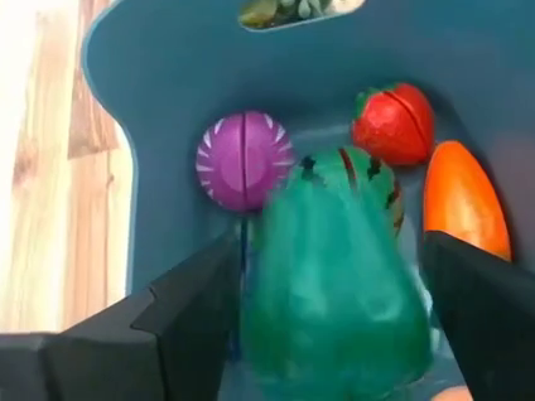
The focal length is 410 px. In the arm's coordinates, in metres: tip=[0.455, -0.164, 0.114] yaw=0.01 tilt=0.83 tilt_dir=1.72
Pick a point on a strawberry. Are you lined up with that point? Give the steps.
Strawberry: at (391, 125)
Where the gripper would land if it went straight down: (334, 246)
Gap right in the picture ≈ 0.028 m
Gap up in the picture ≈ 0.085 m
Picture right, in the arm's axes = (cos(yaw), sin(yaw)) = (cos(0.01), sin(0.01)) = (1.000, 0.010)
Picture up, in the arm's axes = (-sin(yaw), cos(yaw)) = (-0.010, 1.000)
Move = gap right × picture right + gap up × picture up = 0.028 × (1.000, 0.010) + 0.085 × (-0.010, 1.000) = (0.027, 0.085) m
New position = tip + move = (0.455, -0.164) + (0.027, 0.085) = (0.482, -0.079) m
Length of the move = √(0.027² + 0.085²) = 0.089 m
Lined up (within 0.02 m)? 0.089 ≥ 0.02, so no
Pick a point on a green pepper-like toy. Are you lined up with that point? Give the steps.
Green pepper-like toy: at (336, 329)
Where the gripper would land if it went straight down: (334, 246)
Gap right in the picture ≈ 0.002 m
Gap up in the picture ≈ -0.025 m
Picture right, in the arm's axes = (cos(yaw), sin(yaw)) = (cos(0.01), sin(0.01)) = (1.000, 0.010)
Picture up, in the arm's axes = (-sin(yaw), cos(yaw)) = (-0.010, 1.000)
Move = gap right × picture right + gap up × picture up = 0.002 × (1.000, 0.010) + (-0.025) × (-0.010, 1.000) = (0.002, -0.025) m
New position = tip + move = (0.455, -0.164) + (0.002, -0.025) = (0.457, -0.189) m
Length of the move = √(0.002² + (-0.025)²) = 0.025 m
Lined up (within 0.02 m)? 0.025 ≥ 0.02, so no
